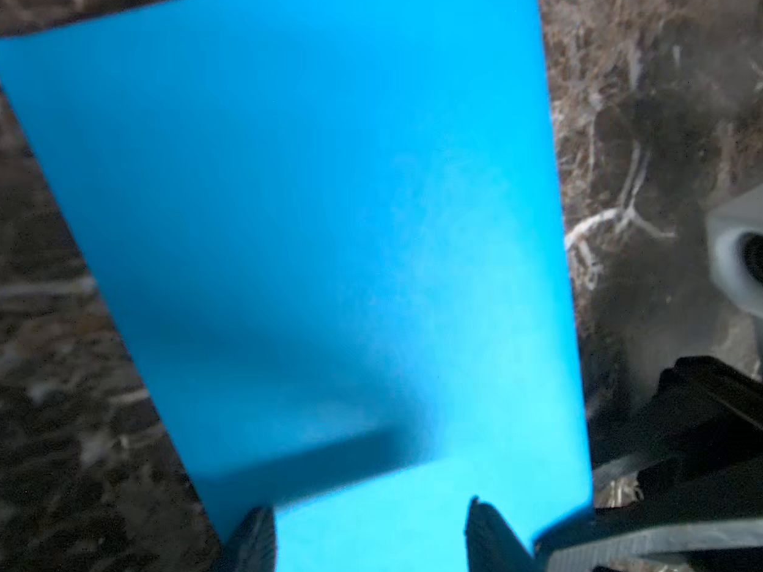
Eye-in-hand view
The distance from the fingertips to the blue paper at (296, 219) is 6.6 centimetres.
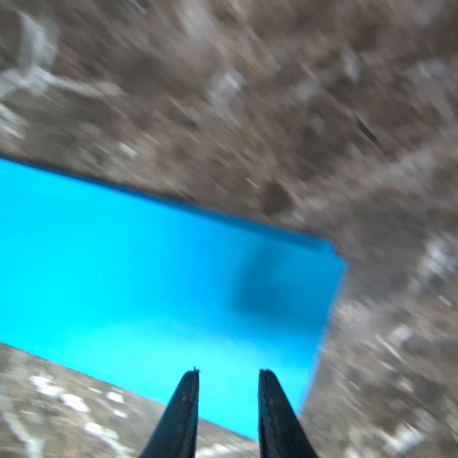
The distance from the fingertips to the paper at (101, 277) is 9.1 centimetres.
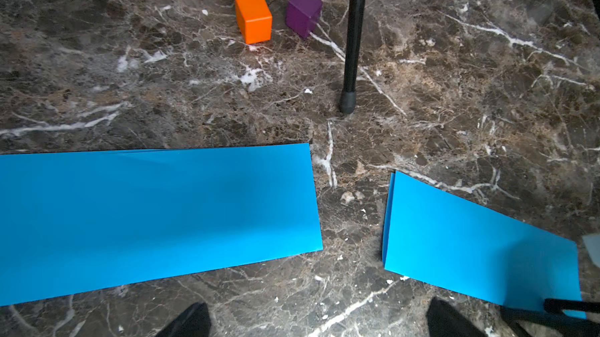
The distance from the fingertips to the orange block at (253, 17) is 25.6 centimetres.
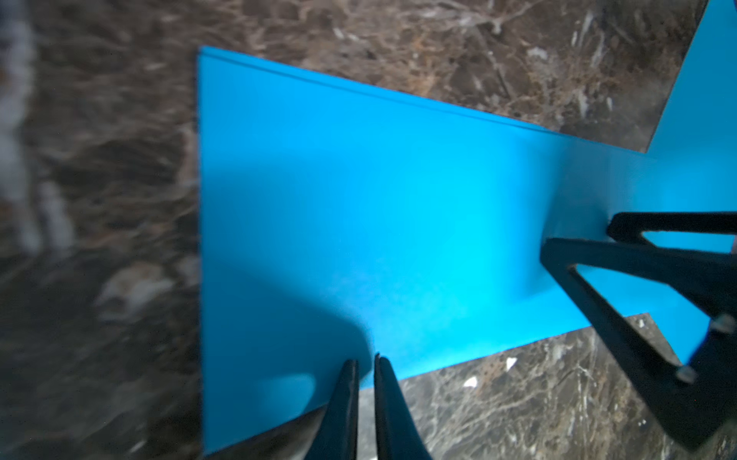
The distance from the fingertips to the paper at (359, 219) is 5.2 centimetres.
